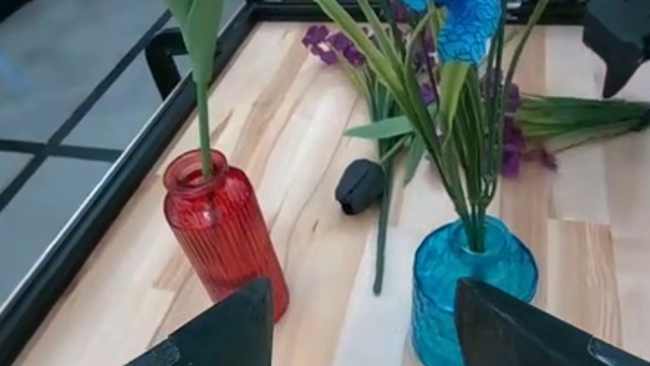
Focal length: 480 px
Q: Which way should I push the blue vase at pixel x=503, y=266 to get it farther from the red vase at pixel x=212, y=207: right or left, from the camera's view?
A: right
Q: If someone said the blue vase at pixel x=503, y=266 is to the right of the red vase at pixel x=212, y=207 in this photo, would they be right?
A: yes
